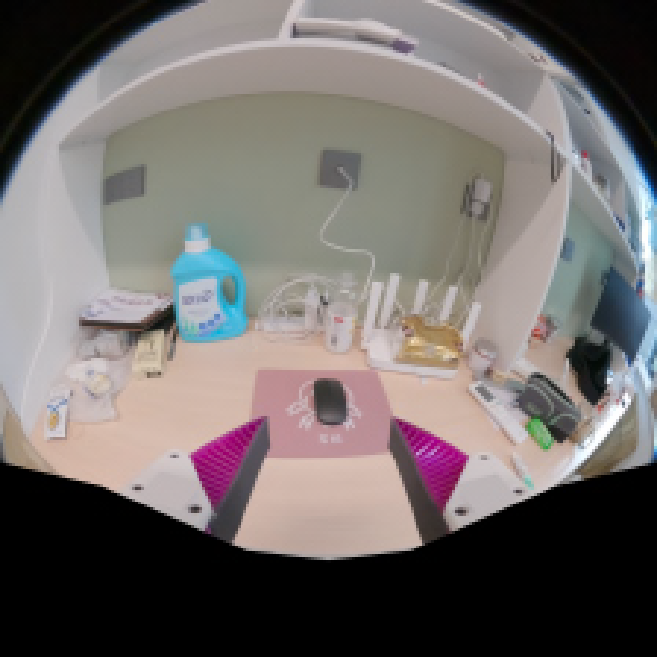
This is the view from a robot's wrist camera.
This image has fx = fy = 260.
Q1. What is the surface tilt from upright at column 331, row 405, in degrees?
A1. 83°.

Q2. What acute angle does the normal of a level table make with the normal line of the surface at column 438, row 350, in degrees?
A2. 56°.

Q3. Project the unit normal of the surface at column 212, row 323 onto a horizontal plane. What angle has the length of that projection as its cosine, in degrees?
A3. 0°.

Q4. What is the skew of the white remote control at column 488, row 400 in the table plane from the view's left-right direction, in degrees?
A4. 67°.

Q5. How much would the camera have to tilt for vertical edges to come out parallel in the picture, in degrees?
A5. 33°.

